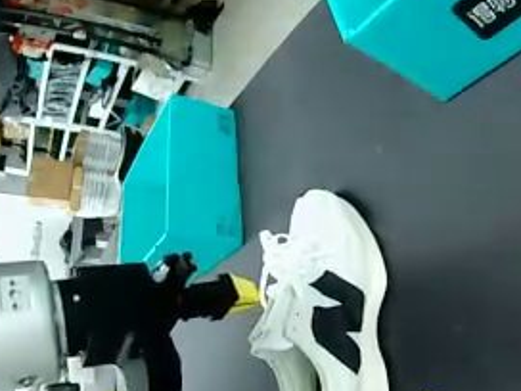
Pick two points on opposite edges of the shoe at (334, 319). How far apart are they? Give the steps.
Real span: about 12.6 cm
Edge pixels: (258, 323), (379, 318)
Apparent span = sqrt((379 - 258)^2 + (323 - 318)^2) = 121 px
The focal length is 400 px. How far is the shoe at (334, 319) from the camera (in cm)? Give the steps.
Distance from the camera = focal length * real span / apparent span = 400 * 12.6 / 121 = 41.7 cm
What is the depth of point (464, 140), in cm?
34.4
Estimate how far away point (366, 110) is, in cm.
46.1
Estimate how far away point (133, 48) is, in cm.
285.8
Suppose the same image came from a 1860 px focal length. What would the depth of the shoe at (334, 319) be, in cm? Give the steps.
Distance from the camera = focal length * real span / apparent span = 1860 * 12.6 / 121 = 193.7 cm
